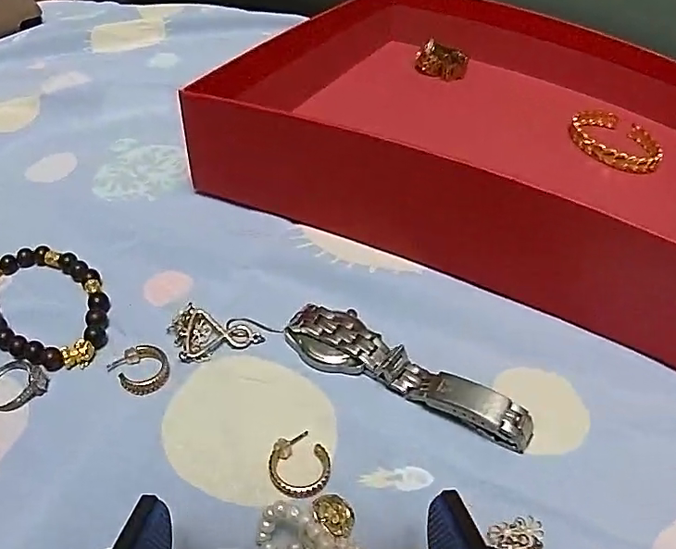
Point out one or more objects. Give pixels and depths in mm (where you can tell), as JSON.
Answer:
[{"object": "red tray", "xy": [444, 235], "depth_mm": 202}, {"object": "silver watch", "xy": [406, 371], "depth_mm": 177}, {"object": "silver ring", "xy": [15, 385]}, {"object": "gold bangle", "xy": [617, 143]}, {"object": "silver pendant", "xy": [207, 334], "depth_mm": 188}, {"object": "small amber ring", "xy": [441, 59]}]

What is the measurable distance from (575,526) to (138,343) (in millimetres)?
151

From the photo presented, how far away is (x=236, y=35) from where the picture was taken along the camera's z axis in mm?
409

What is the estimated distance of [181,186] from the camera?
10.03 inches

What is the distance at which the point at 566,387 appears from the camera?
0.581ft

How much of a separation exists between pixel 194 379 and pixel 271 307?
0.039 m

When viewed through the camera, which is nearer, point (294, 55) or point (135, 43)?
point (294, 55)

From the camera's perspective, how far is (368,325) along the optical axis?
19.3 centimetres

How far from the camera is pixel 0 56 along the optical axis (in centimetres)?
41.1

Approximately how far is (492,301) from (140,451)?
13.2cm

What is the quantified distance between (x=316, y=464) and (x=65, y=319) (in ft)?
0.353

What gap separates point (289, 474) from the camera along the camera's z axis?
0.497ft

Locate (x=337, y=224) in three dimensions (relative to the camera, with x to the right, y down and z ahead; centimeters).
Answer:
(0.0, -2.0, 22.2)

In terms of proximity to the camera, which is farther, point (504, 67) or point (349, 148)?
point (504, 67)

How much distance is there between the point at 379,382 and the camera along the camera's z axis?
0.582 feet

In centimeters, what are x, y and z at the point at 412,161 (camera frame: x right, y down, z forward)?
(2.5, -3.8, 18.9)

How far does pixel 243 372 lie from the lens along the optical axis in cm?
17.7
